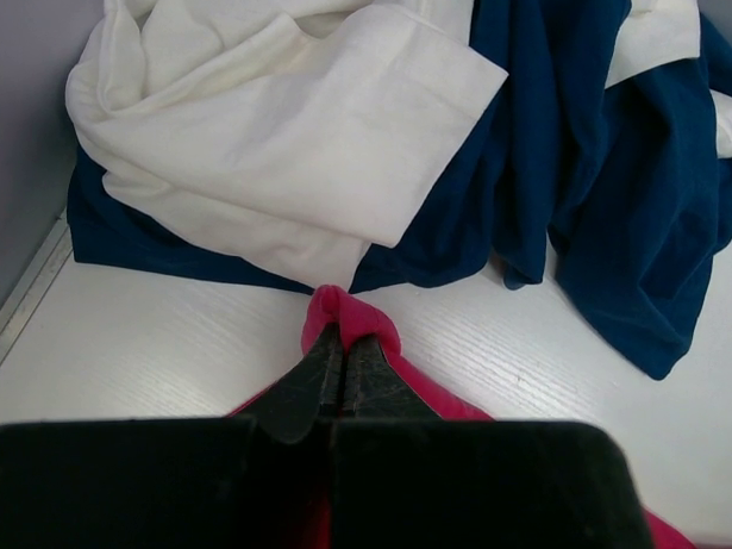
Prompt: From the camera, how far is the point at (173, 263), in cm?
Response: Around 26.2 cm

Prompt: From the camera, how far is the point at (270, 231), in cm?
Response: Around 24.4 cm

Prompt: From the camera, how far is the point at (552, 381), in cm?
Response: Around 31.3 cm

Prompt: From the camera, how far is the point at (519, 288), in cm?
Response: Around 30.8 cm

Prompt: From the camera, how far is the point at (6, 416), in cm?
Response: Around 26.9 cm

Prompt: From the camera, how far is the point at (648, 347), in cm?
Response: Around 30.8 cm

